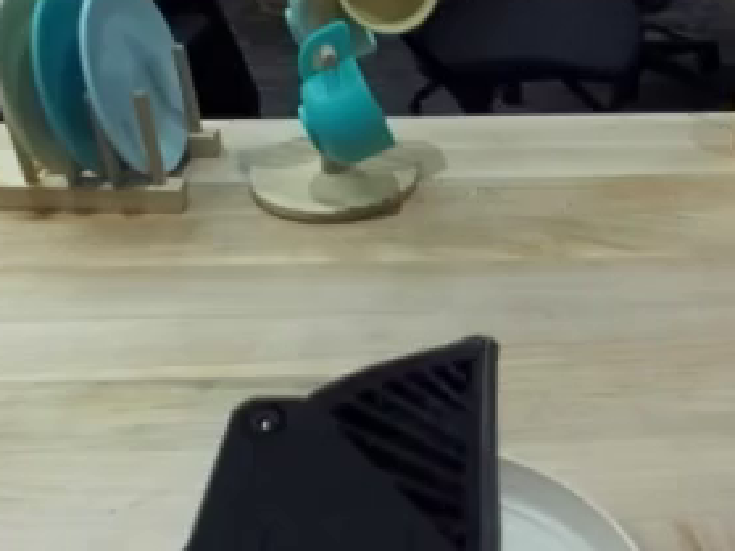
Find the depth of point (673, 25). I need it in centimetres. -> 278.6
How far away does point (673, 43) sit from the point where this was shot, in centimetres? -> 259.8
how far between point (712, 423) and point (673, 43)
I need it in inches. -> 95.5
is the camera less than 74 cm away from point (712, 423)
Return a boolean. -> true
